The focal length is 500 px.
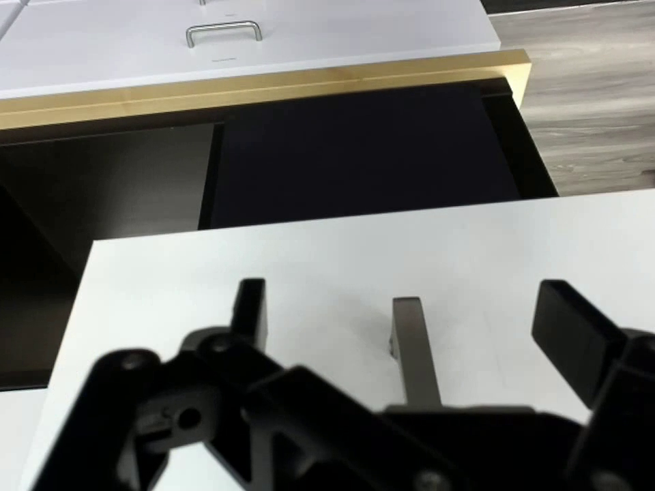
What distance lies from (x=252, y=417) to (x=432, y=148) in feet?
1.706

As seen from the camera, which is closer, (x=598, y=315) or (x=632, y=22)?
(x=598, y=315)

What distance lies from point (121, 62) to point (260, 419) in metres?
0.764

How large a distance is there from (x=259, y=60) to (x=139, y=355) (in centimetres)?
67.2

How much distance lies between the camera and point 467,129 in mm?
596

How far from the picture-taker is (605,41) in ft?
5.535

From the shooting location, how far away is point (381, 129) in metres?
0.605

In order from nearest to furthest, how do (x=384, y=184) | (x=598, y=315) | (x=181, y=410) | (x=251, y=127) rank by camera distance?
(x=181, y=410) < (x=598, y=315) < (x=384, y=184) < (x=251, y=127)

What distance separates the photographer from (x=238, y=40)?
750 millimetres

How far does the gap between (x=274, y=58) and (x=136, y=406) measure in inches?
27.08

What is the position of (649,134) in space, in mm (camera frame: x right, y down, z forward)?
(1273, -442, 2035)

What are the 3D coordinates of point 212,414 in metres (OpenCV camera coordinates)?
(-0.027, 0.039, 0.115)

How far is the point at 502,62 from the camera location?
2.223ft

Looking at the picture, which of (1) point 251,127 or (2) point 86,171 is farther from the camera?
(2) point 86,171

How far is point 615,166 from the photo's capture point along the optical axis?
2171mm

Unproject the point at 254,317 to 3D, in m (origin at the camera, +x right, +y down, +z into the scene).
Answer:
(-0.019, 0.019, 0.129)

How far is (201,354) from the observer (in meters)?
0.111

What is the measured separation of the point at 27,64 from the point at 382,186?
593mm

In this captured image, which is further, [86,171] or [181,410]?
[86,171]

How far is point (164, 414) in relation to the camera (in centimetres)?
10.9

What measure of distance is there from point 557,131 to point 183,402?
214.9 centimetres

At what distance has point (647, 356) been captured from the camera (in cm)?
11.6

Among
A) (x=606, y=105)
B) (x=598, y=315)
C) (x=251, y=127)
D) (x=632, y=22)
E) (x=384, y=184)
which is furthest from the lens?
(x=606, y=105)
